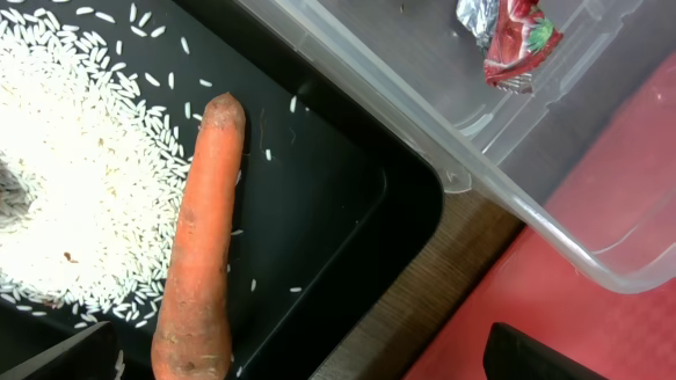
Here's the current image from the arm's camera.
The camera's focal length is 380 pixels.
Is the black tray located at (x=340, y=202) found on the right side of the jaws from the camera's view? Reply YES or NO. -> YES.
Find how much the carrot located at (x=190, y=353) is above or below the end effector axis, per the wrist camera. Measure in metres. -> 0.062 down
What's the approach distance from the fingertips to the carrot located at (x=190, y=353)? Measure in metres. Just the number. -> 0.053
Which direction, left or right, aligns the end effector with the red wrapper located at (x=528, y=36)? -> right
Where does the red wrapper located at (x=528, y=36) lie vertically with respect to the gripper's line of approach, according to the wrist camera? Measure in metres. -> 0.069 up
